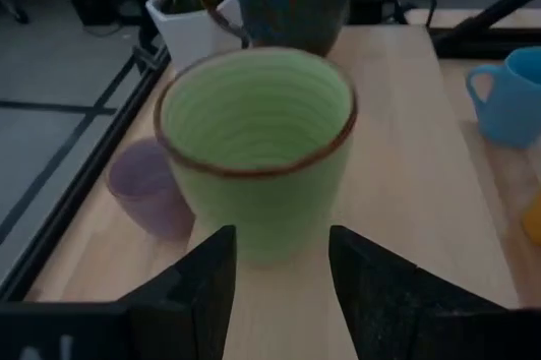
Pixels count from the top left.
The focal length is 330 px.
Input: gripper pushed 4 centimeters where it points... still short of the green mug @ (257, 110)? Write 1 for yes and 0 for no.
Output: 1
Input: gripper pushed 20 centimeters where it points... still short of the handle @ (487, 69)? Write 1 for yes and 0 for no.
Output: 1
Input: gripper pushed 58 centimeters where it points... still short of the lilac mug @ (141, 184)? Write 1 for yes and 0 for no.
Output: 0
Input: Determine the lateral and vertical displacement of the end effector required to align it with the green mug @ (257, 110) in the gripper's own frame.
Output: Pointing the fingers straight at the green mug @ (257, 110) calls for a shift of 1.1 centimeters left and 3.2 centimeters up.
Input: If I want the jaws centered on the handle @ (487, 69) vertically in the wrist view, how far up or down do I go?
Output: The gripper's vertical error to the handle @ (487, 69), expressed in its own frame, is 5.4 centimeters up.
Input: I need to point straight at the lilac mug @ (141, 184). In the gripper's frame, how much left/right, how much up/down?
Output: The in-plane displacement from the gripper axis to the lilac mug @ (141, 184) amounts to 14.2 centimeters left and 6.8 centimeters down.
